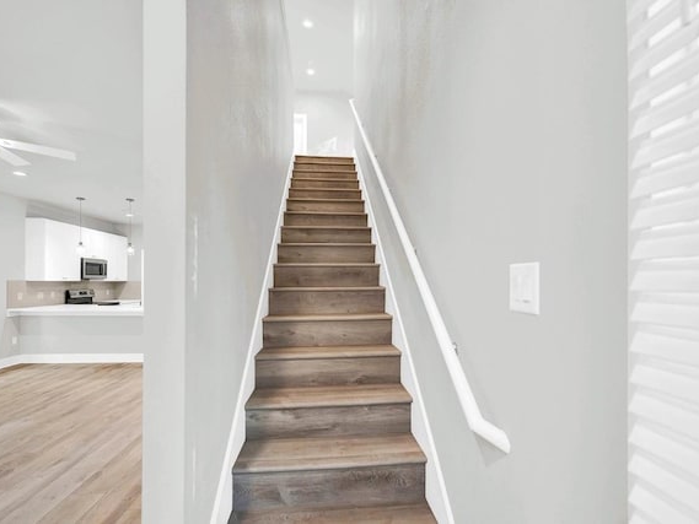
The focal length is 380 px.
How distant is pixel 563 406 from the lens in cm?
79

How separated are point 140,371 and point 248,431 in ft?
14.1

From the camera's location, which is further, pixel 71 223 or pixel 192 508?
pixel 71 223

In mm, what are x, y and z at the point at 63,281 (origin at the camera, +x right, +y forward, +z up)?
(-5248, 7084, -361)

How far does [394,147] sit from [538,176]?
1596 millimetres

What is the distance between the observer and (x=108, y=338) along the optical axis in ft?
19.0

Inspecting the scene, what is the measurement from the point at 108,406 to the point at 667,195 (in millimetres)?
4616

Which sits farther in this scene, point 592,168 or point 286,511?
point 286,511

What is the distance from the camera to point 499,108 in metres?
1.04

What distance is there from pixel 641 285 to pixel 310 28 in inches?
232

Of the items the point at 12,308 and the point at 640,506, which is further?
the point at 12,308

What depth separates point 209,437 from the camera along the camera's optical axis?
4.15 ft

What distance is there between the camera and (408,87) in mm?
2031

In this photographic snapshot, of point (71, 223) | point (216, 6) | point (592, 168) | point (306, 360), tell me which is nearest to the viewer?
point (592, 168)

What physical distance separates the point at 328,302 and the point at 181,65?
1.72 meters

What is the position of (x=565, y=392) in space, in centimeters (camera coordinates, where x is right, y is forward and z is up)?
(45, 78, -27)

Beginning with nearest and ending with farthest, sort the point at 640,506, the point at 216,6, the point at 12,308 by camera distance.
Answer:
the point at 640,506 < the point at 216,6 < the point at 12,308

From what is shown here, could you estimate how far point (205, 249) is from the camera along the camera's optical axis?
122 centimetres

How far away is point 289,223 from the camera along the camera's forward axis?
11.2 feet

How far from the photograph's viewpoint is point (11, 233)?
5.81 meters

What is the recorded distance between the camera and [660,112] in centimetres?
56

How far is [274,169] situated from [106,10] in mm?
1348

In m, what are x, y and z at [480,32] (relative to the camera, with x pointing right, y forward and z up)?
(0.40, 1.15, 0.70)
